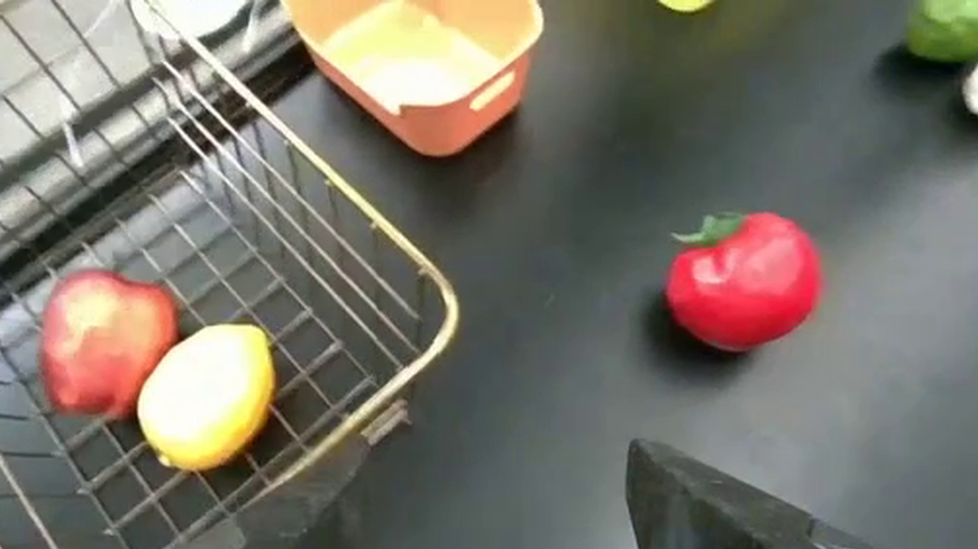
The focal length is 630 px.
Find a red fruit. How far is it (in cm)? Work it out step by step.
Location: (746, 272)
Endpoints: (743, 216), (743, 350)
Apparent size = 350 - 216 = 134 px
Physical size ≈ 6.4 cm
Distance from the camera = focal length × physical size / apparent size = 630 × 6.4 / 134 = 30.1 cm
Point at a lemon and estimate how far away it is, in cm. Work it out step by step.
Location: (202, 404)
Endpoints: (156, 449), (267, 338)
Apparent size = √((267 - 156)² + (449 - 338)²) = 157 px
Physical size ≈ 7.4 cm
Distance from the camera = focal length × physical size / apparent size = 630 × 7.4 / 157 = 29.7 cm
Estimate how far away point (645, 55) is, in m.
0.42
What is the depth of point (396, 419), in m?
0.34
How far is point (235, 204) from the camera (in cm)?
39.7
